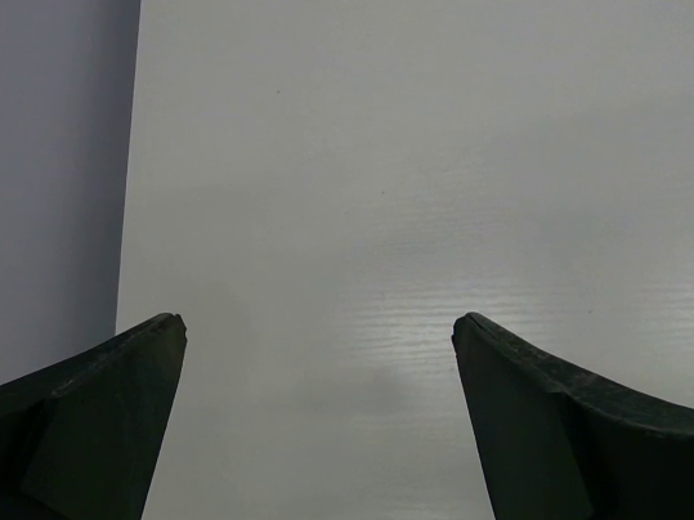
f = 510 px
measured depth of pixel [274, 277]	29.0 cm
camera range to pixel [86, 37]	36.5 cm
measured distance pixel [335, 101] to pixel [374, 424]	18.7 cm
extra camera distance pixel [335, 101] compared to pixel [376, 424]	4.9 cm
Distance (pixel [359, 479], pixel [319, 422])	3.5 cm
real distance pixel [376, 424] to pixel [274, 277]	9.9 cm
